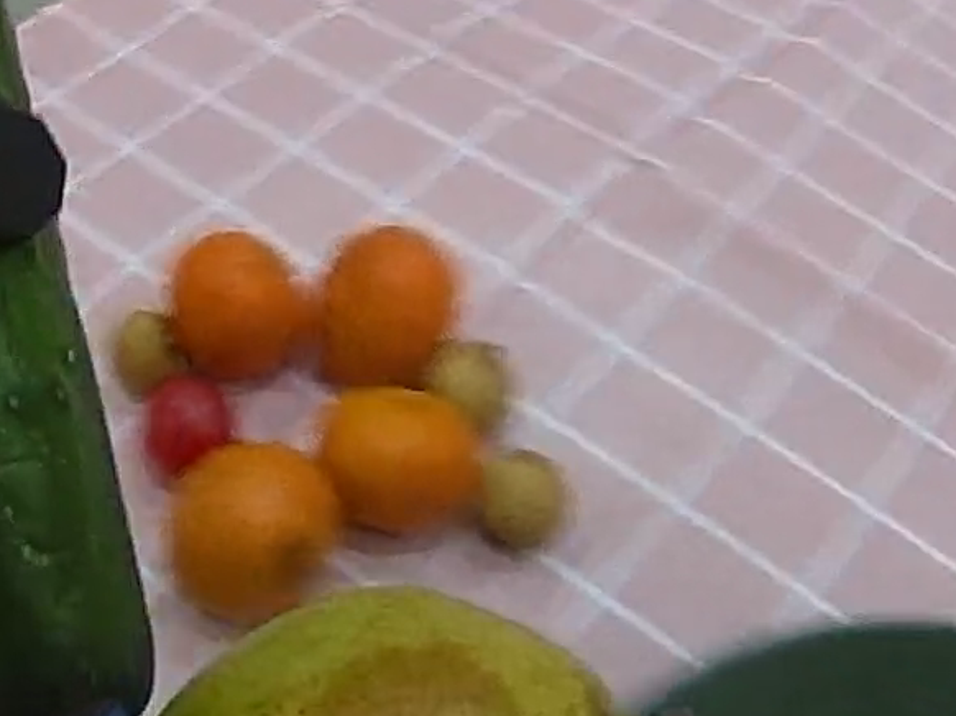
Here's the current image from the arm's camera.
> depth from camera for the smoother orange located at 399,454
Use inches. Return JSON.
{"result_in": 12.6}
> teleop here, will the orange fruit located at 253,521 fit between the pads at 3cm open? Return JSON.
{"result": false}
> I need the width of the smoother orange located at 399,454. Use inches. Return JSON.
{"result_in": 1.6}
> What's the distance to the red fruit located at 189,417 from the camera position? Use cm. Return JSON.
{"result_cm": 34.1}
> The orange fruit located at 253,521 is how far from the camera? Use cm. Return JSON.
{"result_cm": 30.1}
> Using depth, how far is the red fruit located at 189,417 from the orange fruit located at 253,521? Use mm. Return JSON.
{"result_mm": 53}
